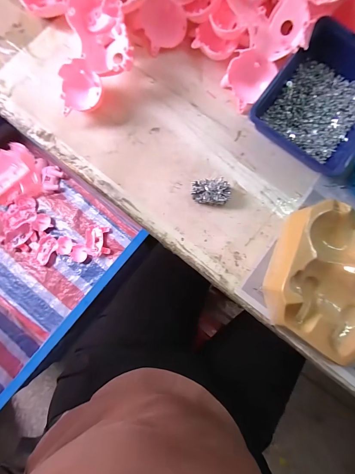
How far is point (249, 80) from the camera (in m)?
0.338
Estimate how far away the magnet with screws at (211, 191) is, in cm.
35.4
